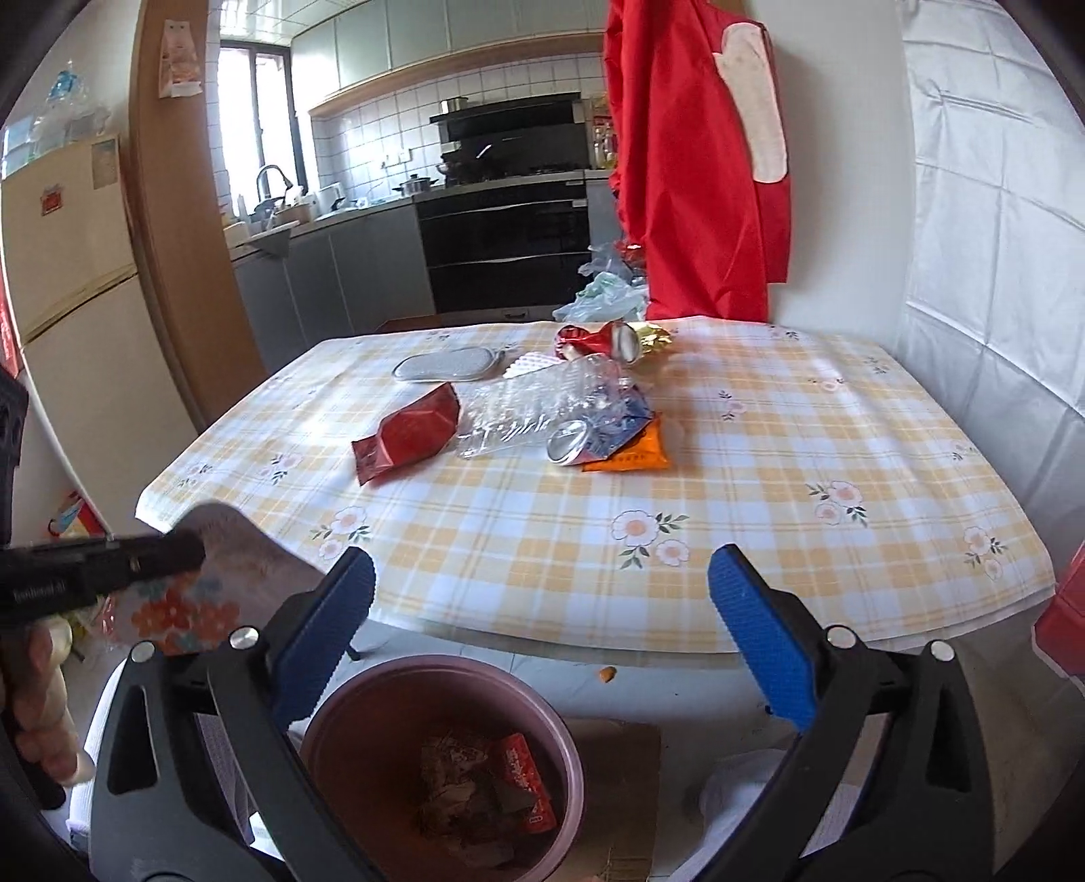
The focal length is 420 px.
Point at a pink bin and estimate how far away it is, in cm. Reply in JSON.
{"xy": [363, 742], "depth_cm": 31.3}
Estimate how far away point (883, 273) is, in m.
0.536
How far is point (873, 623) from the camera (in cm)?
20.9
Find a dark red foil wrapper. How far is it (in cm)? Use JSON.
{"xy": [408, 436], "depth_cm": 42.5}
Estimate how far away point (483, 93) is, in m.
1.918
